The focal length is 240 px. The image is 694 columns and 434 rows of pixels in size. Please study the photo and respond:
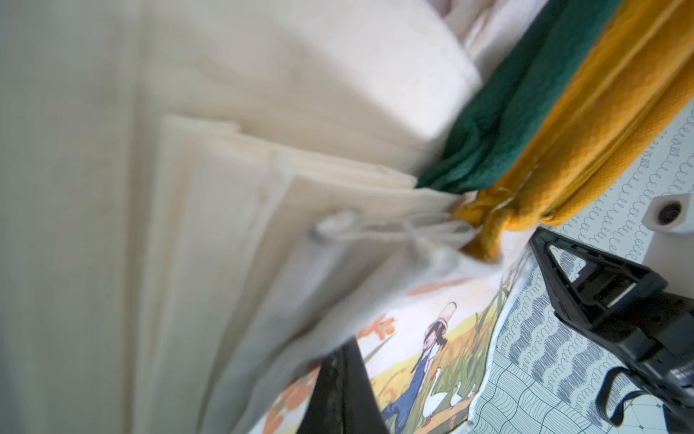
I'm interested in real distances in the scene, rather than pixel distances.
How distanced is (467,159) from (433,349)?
0.16 metres

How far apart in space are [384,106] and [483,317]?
25.4cm

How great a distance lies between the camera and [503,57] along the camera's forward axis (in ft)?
0.25

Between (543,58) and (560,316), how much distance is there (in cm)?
29.3

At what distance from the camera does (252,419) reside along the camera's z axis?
7.8 cm

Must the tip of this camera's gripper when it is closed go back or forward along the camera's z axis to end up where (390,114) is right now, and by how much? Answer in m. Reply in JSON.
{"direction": "back", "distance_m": 0.034}

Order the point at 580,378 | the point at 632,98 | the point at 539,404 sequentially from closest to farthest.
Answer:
the point at 632,98 < the point at 580,378 < the point at 539,404

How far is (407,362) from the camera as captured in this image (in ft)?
0.53

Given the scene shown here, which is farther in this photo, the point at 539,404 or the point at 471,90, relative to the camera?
the point at 539,404

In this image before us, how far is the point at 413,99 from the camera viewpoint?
6.3cm

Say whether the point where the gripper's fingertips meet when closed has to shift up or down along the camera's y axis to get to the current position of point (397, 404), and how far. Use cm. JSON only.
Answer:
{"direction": "down", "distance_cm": 7.9}

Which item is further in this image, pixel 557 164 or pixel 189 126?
pixel 557 164

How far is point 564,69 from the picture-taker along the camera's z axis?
6.7 centimetres

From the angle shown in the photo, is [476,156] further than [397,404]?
No

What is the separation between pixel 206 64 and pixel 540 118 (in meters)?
0.09

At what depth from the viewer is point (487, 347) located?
0.28m

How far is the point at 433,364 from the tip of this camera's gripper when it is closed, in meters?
0.14

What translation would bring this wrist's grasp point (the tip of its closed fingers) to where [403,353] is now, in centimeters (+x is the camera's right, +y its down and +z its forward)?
(3.8, 3.3, 5.7)

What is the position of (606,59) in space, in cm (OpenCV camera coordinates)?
(7.9, -4.2, 7.2)

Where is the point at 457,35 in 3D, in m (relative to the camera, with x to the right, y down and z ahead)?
(0.031, -0.043, 0.064)

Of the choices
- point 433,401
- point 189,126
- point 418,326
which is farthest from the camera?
point 433,401

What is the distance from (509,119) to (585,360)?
2.656 ft

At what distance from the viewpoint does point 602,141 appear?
0.08 m

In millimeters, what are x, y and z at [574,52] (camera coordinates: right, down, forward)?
(63, -40, 66)

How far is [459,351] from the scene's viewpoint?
0.23 metres

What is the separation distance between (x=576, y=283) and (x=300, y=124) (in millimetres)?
310

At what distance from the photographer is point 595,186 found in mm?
181
